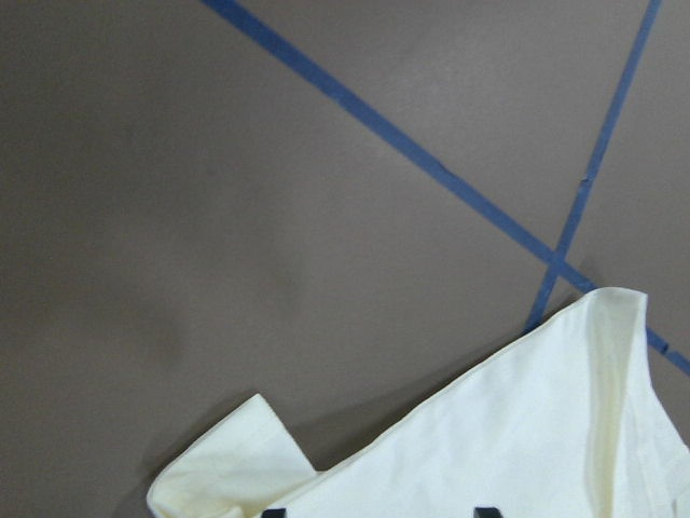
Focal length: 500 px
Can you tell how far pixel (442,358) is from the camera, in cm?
25.1 centimeters
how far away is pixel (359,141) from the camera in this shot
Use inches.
8.9 inches
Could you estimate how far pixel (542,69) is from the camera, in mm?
268 millimeters
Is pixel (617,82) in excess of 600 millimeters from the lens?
No
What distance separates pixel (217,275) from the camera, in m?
0.203 meters
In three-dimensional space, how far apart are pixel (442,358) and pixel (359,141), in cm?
11.3 centimeters
